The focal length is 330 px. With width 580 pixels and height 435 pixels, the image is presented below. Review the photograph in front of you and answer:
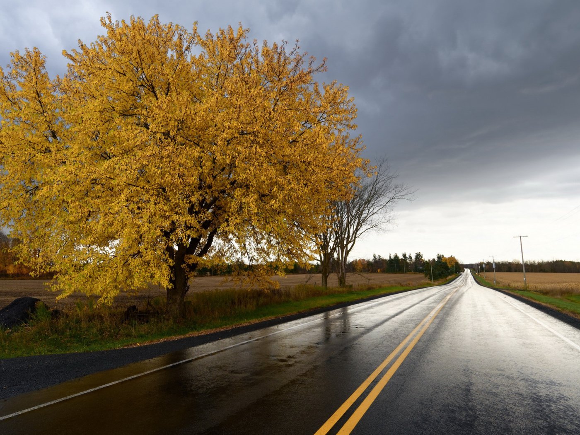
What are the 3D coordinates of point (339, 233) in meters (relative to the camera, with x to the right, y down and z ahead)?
(4.60, 1.51, 30.36)

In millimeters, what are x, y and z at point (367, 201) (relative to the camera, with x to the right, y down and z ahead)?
(7166, -1479, 30562)

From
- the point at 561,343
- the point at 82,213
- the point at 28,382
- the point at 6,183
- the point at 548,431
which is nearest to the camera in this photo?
the point at 548,431

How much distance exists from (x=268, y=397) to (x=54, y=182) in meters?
10.7

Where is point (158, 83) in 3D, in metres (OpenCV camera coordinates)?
(-5.01, -5.11, 12.59)

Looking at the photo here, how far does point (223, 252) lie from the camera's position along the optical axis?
1441cm

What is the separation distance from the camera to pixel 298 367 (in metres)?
6.46

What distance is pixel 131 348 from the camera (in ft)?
29.6

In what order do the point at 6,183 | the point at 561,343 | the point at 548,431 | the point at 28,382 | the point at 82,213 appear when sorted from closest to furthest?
the point at 548,431 → the point at 28,382 → the point at 561,343 → the point at 82,213 → the point at 6,183

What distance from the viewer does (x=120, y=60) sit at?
11.8 m

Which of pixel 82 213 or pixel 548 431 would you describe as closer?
pixel 548 431

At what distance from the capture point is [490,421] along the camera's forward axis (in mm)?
4039

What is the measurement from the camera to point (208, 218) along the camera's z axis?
1177cm

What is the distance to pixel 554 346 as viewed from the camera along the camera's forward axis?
26.7 ft

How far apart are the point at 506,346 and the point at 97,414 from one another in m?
8.74

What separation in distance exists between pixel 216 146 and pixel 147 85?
13.3 ft

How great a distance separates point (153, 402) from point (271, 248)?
8793 millimetres

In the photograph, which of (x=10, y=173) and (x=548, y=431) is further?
(x=10, y=173)

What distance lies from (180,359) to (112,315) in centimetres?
797

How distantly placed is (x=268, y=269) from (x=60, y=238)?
316 inches

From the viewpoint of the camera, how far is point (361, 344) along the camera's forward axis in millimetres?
8430

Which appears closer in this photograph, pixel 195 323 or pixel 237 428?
pixel 237 428

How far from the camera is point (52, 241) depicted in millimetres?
11266
